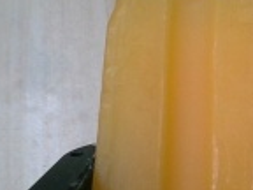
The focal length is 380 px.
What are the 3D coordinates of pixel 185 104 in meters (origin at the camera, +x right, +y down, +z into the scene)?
(0.013, 0.002, 0.083)

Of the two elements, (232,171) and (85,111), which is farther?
(85,111)

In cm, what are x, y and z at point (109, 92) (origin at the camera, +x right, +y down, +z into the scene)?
(-0.3, 0.0, 8.8)

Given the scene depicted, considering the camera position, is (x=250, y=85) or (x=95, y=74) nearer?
(x=250, y=85)

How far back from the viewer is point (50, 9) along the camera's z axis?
24.1 cm

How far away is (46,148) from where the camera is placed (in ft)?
0.706

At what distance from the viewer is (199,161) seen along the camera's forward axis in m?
0.077

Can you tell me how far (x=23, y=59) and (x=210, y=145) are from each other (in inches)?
6.90

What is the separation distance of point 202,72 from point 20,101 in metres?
0.161

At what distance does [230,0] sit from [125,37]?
1.00 inches

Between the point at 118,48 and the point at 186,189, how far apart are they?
35 millimetres

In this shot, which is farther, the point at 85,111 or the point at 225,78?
the point at 85,111

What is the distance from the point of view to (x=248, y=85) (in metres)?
0.080

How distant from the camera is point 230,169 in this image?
7.5cm

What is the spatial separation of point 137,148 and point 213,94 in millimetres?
20

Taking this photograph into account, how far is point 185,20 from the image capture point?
9.0 cm

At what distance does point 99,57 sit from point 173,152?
151 mm

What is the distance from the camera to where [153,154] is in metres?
0.080

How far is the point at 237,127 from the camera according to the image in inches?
3.03

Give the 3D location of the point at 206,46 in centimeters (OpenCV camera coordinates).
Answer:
(1.8, -1.1, 8.5)

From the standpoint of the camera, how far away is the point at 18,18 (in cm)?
24.3
